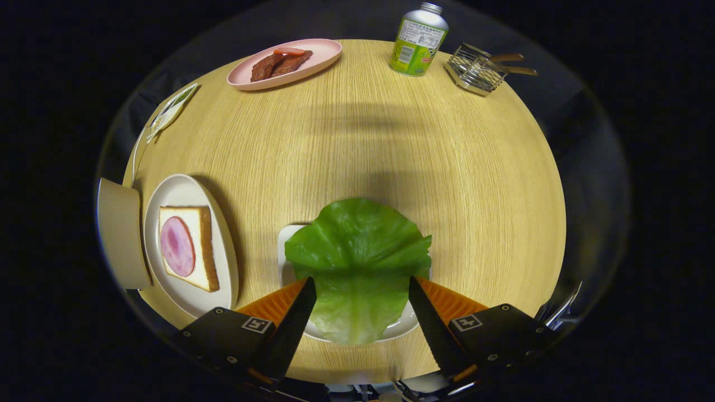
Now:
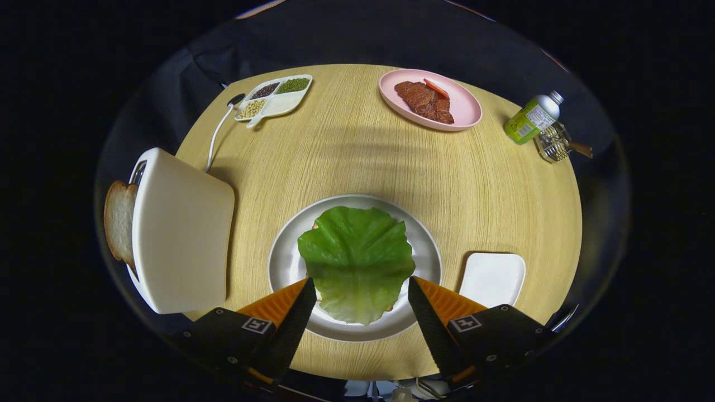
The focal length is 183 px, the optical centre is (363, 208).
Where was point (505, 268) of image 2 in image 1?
hidden
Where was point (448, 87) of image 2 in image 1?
[317, 46]
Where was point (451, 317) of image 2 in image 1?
on the gripper
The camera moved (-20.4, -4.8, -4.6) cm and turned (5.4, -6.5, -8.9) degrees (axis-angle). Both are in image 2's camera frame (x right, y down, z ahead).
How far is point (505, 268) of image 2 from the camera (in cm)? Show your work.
Same point in image 1: hidden, so can't triangulate
Estimated depth ≈ 20.7 cm
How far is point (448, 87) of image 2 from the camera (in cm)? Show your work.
Same point in image 1: (317, 46)
Lens distortion: too large to triangulate
Estimated depth ≈ 29.7 cm
